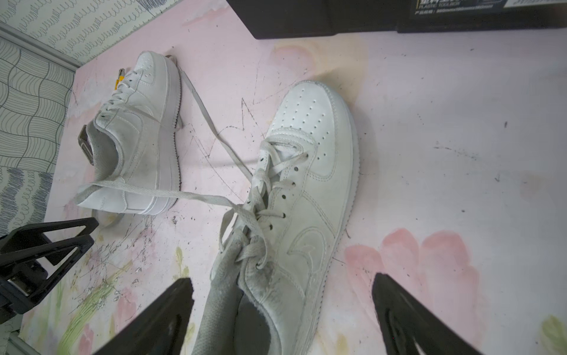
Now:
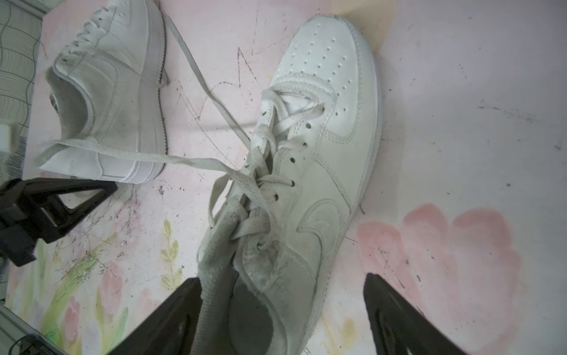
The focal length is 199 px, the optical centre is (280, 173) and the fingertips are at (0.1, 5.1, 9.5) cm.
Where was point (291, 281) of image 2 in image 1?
[283, 294]
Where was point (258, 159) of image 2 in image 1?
[257, 197]
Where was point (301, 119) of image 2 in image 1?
[290, 164]
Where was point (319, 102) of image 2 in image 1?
[304, 151]
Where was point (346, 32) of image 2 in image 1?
[324, 95]
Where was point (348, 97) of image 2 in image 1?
[327, 145]
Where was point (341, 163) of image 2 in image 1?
[323, 197]
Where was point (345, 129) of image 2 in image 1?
[326, 170]
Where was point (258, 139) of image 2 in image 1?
[257, 180]
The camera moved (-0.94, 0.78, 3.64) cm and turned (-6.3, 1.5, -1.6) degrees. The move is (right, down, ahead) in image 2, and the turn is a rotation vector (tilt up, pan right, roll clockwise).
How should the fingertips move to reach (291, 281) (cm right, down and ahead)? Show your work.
Same point in image 1: (283, 294)
Lens distortion: small
Corrected for the turn = (283, 294) rotated by (6.3, -1.5, 1.6) degrees = (275, 266)
Shift in x = 275 - 291 = -16 px
Pixels from centre = 275 - 280 = -5 px
Depth = (focal length * move right - pixels from centre * move ahead) / shift = (199 * (-0.94) - (-5) * 3.64) / (-16) = (-187.06 - (-18.2)) / (-16) = -168.86 / (-16) = 10.6 cm
Right of the camera: about 0.6 cm
Down from the camera: about 5.4 cm
Offset = (right, down, depth) - fingertips = (0.6, 5.4, 10.6) - (0.1, 5.1, 9.5) = (0.5, 0.3, 1.1) cm
Would closing now pinch that exact spot? maybe
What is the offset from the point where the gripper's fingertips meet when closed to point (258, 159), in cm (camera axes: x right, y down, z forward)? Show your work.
Same point in image 1: (257, 197)
Lens distortion: small, but non-square pixels can throw off triangulation
Estimated depth: about 12.1 cm
Right of the camera = (x - centre x) * depth / focal length = (258 - 280) * 12.1 / 199 = -1.3 cm
Down from the camera = (y - centre y) * depth / focal length = (159 - 173) * 12.1 / 199 = -0.9 cm
Offset = (right, down, depth) - fingertips = (-1.3, -0.9, 12.1) - (0.1, 5.1, 9.5) = (-1.4, -6.0, 2.6) cm
Would closing now pinch that exact spot? no
